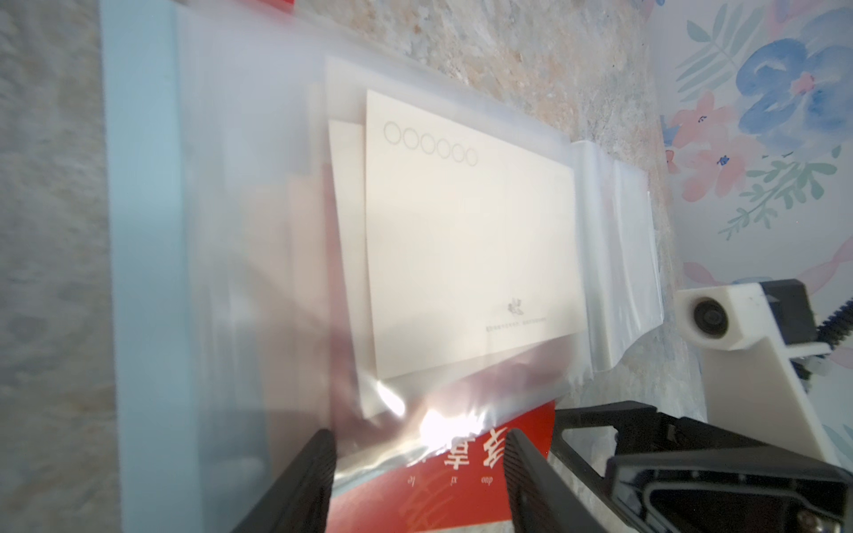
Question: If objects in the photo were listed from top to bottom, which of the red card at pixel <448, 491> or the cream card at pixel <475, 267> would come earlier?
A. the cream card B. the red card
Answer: A

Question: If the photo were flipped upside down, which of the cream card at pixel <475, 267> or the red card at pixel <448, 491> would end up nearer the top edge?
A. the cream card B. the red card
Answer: B

